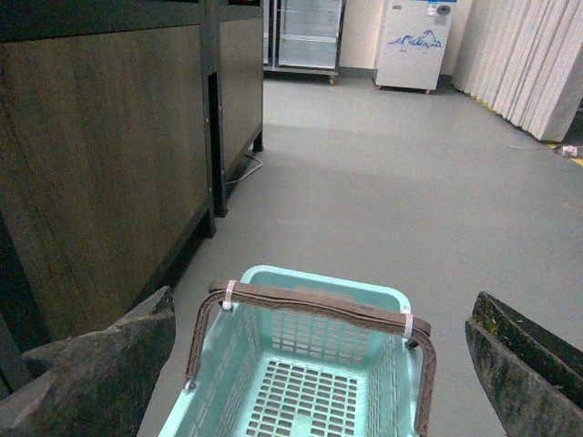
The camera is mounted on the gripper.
1. Is the basket near (314, 282) more than 10 in from where the picture was taken?
Yes
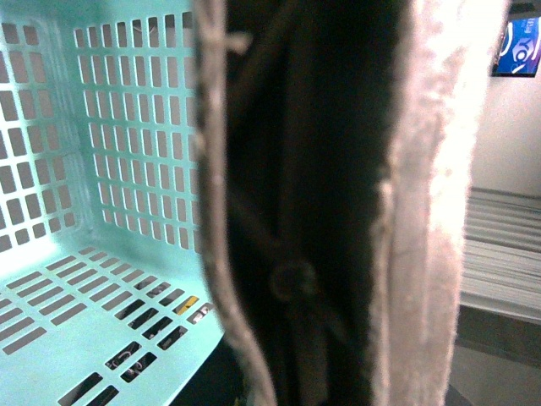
2. Is the surface at (95, 126) more than 7.6 in from where the picture was taken?
Yes
